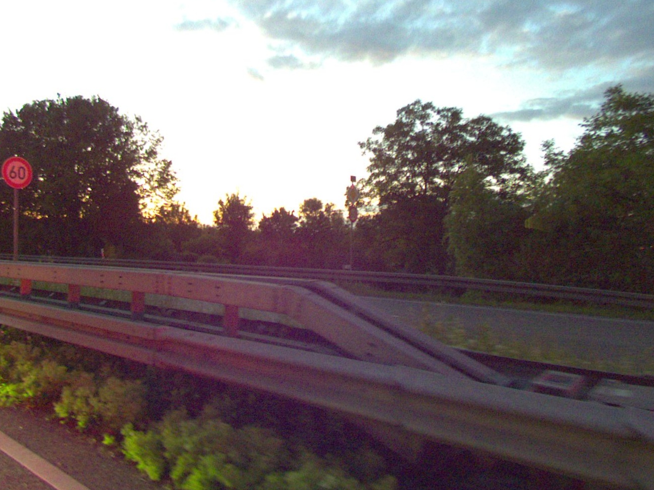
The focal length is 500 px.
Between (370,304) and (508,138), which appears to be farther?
(508,138)

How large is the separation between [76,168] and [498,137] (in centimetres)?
2893

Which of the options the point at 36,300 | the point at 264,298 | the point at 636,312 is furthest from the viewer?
the point at 264,298

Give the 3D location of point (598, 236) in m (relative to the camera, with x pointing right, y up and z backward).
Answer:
(8.55, 0.30, -17.08)

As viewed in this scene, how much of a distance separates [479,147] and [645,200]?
17075mm

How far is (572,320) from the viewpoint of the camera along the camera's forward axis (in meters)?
12.0

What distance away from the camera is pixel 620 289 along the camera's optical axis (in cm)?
1595

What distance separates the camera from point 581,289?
16.8 m

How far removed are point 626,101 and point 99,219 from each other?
28.2 meters

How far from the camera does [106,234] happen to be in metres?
32.0

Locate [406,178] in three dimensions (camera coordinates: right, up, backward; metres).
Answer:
(5.52, 4.55, -35.96)

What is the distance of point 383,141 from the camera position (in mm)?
35422

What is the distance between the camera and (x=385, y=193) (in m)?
31.6

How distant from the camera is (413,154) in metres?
32.9

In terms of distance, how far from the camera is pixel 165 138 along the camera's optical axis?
116ft

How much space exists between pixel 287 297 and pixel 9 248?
118 feet

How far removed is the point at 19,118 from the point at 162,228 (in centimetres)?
1341

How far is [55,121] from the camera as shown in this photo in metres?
31.9

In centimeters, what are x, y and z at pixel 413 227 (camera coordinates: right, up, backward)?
(536, 114, -3262)

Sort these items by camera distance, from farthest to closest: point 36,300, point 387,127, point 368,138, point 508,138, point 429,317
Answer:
point 387,127, point 368,138, point 508,138, point 429,317, point 36,300

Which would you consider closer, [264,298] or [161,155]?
[264,298]

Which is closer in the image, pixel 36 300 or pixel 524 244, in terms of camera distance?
pixel 36 300

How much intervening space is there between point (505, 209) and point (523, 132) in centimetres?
1522
